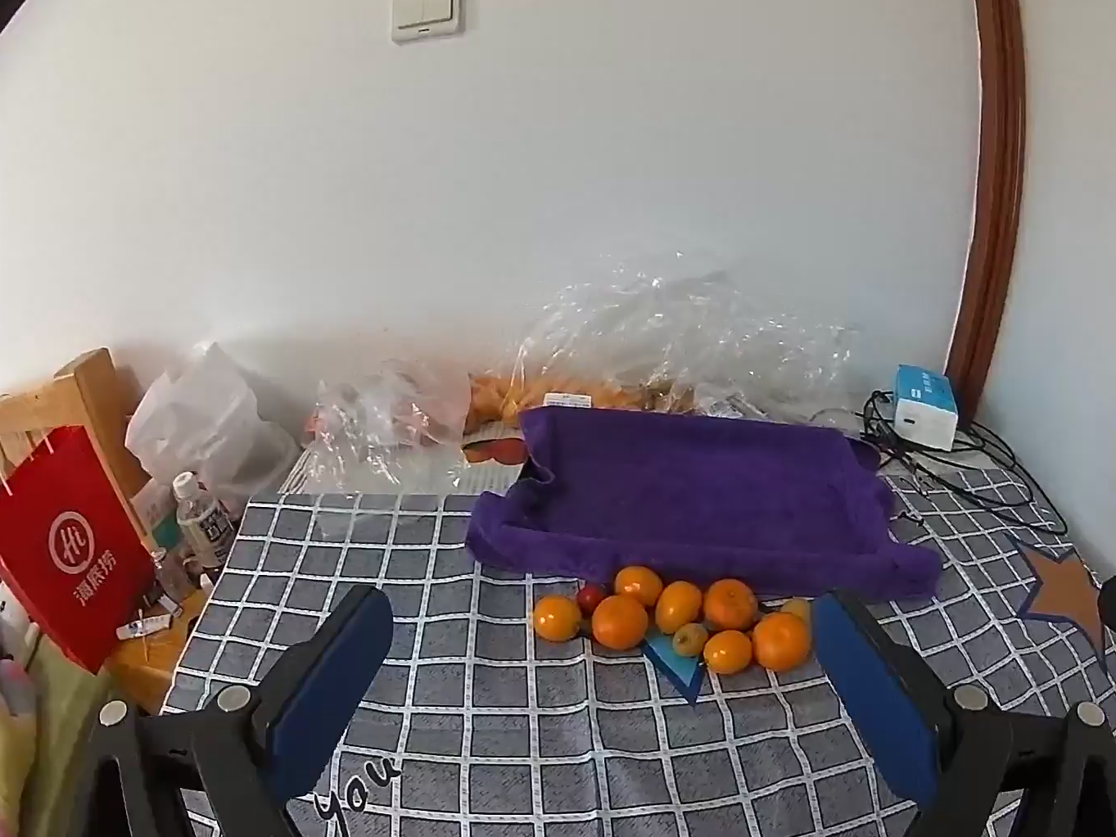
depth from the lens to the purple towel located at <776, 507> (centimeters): 46
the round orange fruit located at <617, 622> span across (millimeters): 39
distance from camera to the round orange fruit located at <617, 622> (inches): 13
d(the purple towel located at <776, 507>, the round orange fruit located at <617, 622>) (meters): 0.21
